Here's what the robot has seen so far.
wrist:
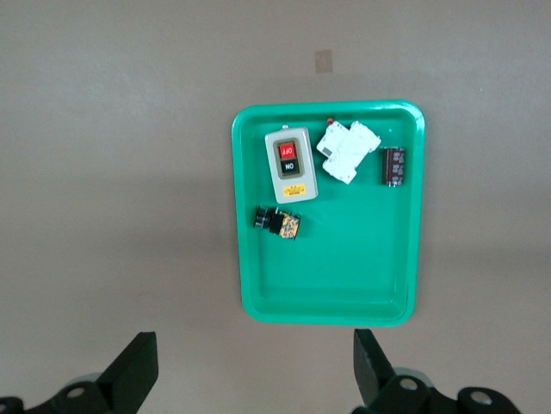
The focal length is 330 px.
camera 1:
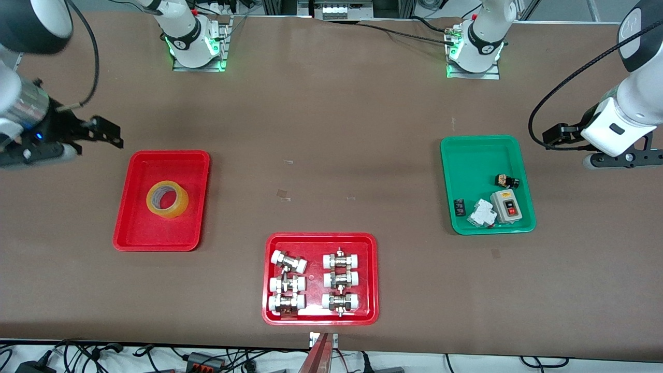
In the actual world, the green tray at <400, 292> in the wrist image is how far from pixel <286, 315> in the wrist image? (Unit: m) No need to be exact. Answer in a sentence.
They're about 0.18 meters apart.
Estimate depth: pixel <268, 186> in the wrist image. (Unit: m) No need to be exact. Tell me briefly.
About 0.51 meters.
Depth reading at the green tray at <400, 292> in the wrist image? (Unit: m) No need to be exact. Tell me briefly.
Depth: 0.51 meters.
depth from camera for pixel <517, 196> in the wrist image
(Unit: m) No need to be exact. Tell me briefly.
Maybe 0.47 meters.
